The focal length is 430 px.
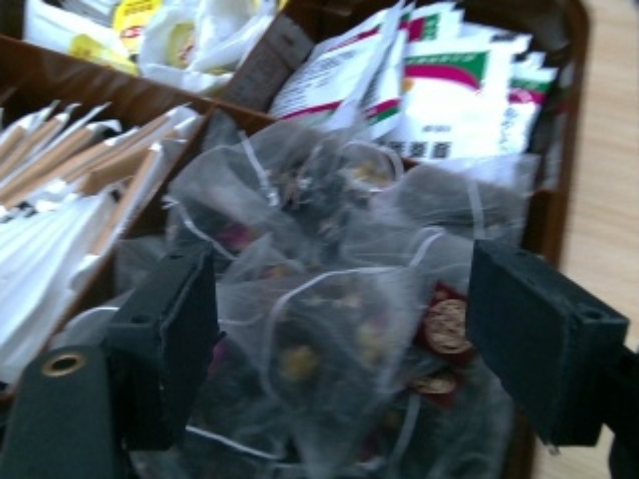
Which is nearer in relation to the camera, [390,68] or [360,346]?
[360,346]

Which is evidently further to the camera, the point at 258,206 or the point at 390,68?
the point at 390,68

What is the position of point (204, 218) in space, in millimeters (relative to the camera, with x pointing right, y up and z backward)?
(-38, 7, -141)

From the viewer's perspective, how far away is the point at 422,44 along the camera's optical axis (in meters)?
0.199

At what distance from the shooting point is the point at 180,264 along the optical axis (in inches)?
3.42

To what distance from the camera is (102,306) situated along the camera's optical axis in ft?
0.407

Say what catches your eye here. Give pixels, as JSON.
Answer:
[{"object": "mesh tea bags", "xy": [332, 248]}]

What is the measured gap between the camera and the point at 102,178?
0.147m

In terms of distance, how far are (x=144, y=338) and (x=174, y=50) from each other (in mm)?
164

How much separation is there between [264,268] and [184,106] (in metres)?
0.086

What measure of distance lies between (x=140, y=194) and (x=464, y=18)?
18.4 centimetres

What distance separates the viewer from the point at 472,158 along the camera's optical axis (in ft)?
0.534

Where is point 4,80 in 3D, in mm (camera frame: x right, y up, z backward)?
(-143, 72, -191)

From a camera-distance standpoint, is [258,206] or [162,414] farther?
[258,206]

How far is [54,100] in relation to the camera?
7.22 inches

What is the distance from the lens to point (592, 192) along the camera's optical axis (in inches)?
8.57

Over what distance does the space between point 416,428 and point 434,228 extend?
60 mm

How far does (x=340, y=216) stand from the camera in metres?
0.145
